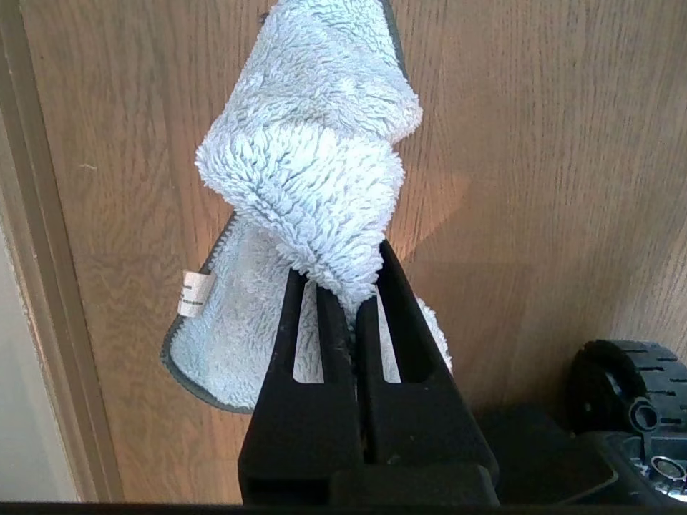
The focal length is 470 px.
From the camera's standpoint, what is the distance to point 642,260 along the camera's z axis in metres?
0.513

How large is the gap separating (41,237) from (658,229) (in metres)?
0.615

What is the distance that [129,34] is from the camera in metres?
0.383

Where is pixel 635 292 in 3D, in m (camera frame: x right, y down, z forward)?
(0.313, 0.039, 0.528)

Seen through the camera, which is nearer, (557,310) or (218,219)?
(218,219)

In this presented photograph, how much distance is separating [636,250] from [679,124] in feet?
0.417

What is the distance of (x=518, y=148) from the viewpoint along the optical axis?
459 mm

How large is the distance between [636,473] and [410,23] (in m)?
0.397

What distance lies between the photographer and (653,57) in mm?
435

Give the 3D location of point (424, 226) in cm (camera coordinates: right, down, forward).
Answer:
(8.1, -3.2, 48.4)

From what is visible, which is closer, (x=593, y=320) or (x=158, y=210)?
(x=158, y=210)

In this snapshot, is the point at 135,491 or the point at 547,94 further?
the point at 135,491

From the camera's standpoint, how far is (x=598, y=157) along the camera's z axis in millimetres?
467

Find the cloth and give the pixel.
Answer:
(302,171)

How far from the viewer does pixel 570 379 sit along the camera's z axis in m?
0.552

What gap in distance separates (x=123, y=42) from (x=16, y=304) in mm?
257

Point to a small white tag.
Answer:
(193, 293)

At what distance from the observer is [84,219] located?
44.8 cm

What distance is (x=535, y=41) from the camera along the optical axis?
1.388 feet
